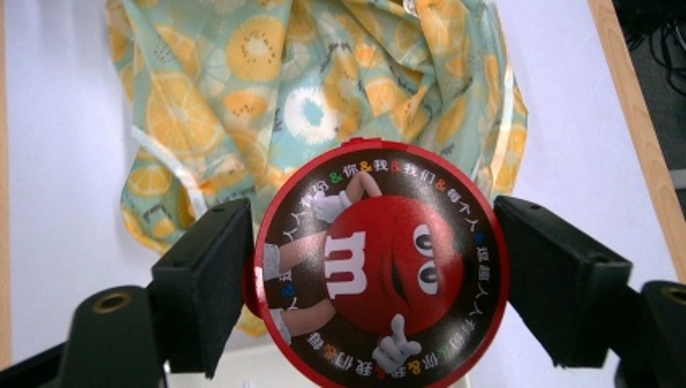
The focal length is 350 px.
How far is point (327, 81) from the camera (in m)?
0.27
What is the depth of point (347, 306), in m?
0.08
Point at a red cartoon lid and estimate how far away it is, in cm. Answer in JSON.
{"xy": [379, 277], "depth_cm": 8.4}
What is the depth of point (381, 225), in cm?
8.5
